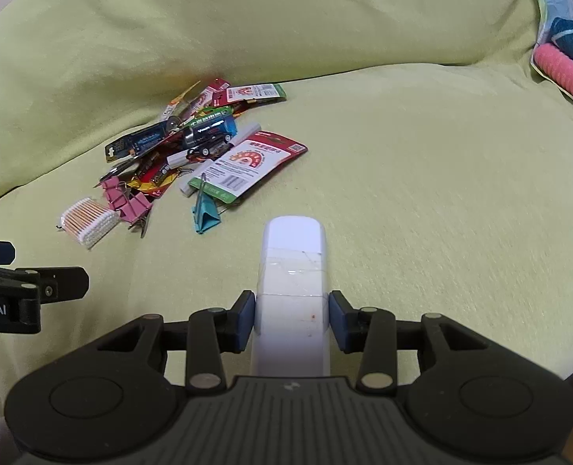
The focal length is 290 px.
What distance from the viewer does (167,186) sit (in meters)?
0.336

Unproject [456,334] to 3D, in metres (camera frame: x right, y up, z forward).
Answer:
(0.051, -0.031, 0.075)

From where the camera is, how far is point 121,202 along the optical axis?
0.326 m

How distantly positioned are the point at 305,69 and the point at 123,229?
1.361 ft

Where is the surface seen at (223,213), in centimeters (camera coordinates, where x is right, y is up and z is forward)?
(-5.8, 1.7, 27.2)

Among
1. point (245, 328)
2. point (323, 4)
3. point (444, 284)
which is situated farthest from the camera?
point (323, 4)

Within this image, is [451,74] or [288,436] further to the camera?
[451,74]

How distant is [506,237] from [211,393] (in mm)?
256

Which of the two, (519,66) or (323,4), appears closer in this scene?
(323,4)

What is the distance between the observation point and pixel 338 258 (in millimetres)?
221

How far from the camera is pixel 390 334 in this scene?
0.079m

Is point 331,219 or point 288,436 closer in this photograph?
point 288,436

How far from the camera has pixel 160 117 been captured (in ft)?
1.691

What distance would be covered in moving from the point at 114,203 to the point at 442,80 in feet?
1.793

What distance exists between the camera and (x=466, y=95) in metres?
0.372

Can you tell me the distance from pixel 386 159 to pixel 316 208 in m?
0.100

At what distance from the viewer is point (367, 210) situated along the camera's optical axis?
247mm

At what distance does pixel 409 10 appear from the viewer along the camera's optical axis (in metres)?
0.405

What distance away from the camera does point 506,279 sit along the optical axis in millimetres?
181

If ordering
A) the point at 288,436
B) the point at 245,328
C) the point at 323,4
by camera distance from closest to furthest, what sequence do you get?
the point at 288,436, the point at 245,328, the point at 323,4

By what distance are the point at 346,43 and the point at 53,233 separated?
0.568m

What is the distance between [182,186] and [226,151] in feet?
0.216

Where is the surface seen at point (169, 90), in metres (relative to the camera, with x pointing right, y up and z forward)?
(-0.225, 0.270, 0.489)
